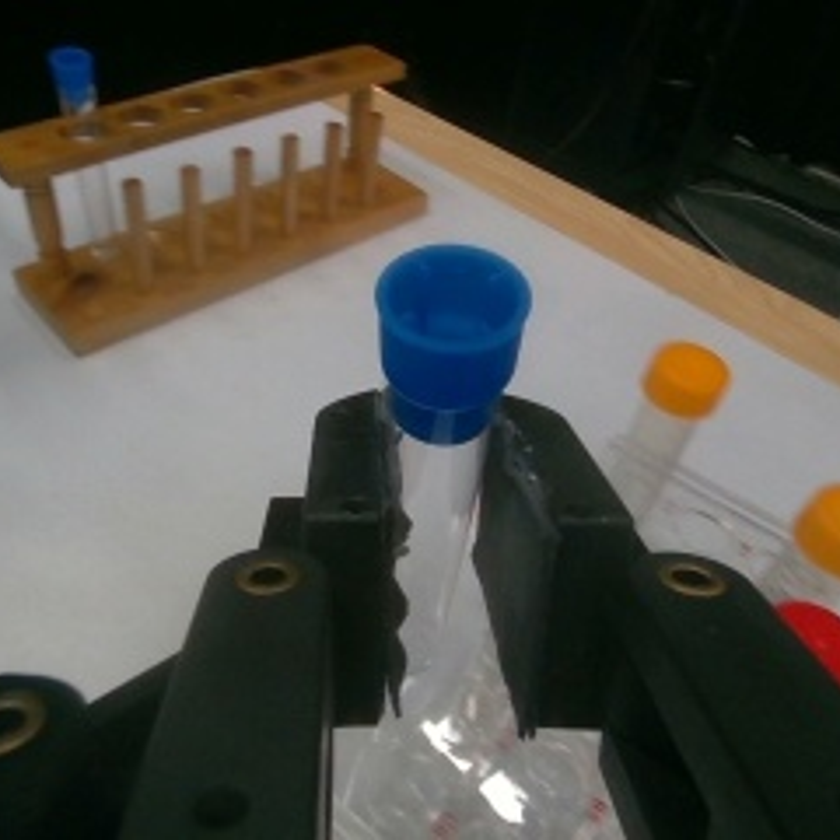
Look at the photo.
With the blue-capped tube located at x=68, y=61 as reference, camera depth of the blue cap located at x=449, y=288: closer.
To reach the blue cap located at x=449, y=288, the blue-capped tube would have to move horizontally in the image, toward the right.
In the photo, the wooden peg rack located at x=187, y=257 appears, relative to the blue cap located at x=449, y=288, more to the left.
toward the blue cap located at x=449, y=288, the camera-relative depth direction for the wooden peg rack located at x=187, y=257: closer
